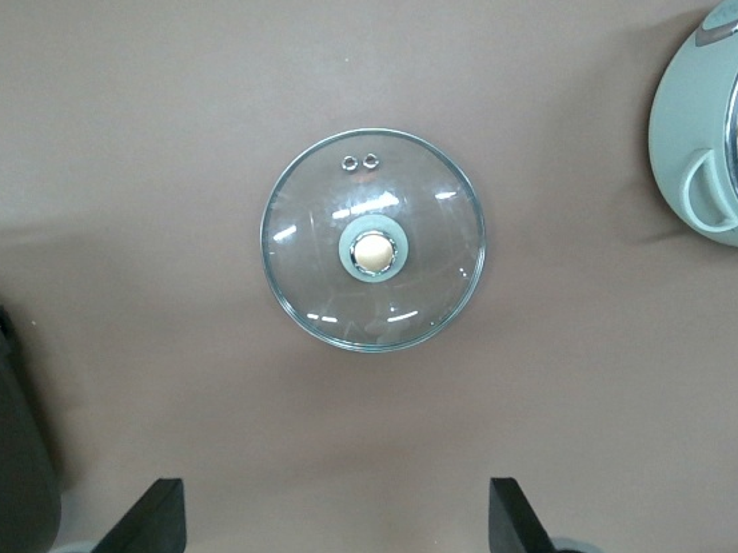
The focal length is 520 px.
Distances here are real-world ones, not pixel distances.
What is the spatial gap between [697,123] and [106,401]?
0.659 m

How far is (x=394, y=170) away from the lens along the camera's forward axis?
542 mm

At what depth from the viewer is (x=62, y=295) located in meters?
0.560

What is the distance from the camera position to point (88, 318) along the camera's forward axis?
1.856 feet

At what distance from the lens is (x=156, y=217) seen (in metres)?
0.546

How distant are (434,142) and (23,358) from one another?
1.675 ft

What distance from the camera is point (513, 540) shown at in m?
0.121

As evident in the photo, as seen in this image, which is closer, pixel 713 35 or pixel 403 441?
pixel 713 35

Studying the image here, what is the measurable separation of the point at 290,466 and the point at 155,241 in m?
0.301

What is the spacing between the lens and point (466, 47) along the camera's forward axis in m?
0.519

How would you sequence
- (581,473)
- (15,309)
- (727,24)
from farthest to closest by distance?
(581,473) > (15,309) > (727,24)

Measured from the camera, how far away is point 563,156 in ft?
1.780

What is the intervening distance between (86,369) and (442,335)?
40.3 cm

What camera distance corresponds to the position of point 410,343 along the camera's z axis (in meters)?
0.577

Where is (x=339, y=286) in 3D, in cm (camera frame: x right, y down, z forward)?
(-3.2, 1.1, 56.5)

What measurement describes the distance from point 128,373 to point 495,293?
0.421 meters

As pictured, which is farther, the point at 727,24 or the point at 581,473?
the point at 581,473

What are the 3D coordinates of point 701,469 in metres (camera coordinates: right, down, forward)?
(0.408, 0.237, 0.619)

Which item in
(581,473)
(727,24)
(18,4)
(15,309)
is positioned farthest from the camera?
(581,473)

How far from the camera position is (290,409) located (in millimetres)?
593

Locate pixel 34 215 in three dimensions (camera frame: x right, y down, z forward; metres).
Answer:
(-0.352, -0.064, 0.542)

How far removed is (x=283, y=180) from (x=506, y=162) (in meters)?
0.233

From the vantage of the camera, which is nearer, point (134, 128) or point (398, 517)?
point (134, 128)
